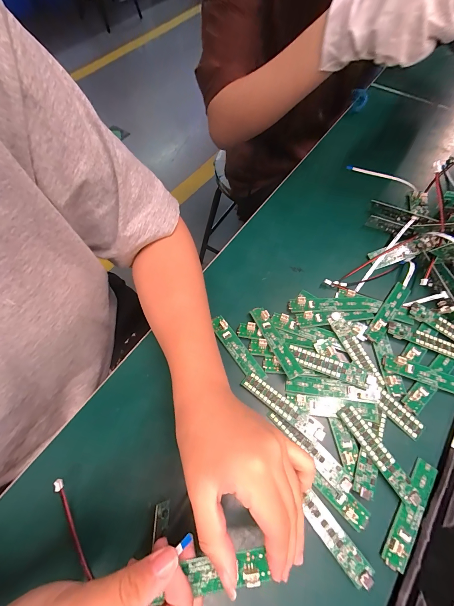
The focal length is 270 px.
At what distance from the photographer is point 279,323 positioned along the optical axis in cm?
29.0

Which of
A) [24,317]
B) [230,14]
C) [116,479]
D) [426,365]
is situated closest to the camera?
[24,317]

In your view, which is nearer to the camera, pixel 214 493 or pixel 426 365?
pixel 214 493

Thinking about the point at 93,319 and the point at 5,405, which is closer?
the point at 5,405

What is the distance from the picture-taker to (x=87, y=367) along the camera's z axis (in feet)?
0.964

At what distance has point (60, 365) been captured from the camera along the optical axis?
249 millimetres

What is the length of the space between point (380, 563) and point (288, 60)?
0.458 m

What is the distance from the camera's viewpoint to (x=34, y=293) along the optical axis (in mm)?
202

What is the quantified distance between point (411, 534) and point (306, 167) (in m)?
0.427

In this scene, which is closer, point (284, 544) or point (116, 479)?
point (284, 544)

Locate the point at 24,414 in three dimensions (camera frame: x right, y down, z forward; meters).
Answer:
(-0.184, 0.101, 0.243)

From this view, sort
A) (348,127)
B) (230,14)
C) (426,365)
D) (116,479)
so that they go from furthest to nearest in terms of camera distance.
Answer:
(348,127), (230,14), (426,365), (116,479)

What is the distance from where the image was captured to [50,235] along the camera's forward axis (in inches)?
7.99

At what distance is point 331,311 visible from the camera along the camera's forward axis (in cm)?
28.9

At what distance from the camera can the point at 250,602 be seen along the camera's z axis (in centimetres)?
20.2

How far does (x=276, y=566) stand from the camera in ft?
0.525

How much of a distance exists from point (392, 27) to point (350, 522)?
39.9 cm

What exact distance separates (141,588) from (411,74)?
69.7 cm

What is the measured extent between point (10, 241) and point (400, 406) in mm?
345

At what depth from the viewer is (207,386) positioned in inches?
8.10

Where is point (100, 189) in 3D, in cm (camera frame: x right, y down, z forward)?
(-10.6, -9.5, 22.4)

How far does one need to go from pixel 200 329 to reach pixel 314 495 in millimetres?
168

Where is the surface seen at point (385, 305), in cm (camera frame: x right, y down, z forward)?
(17.4, 0.2, 29.3)
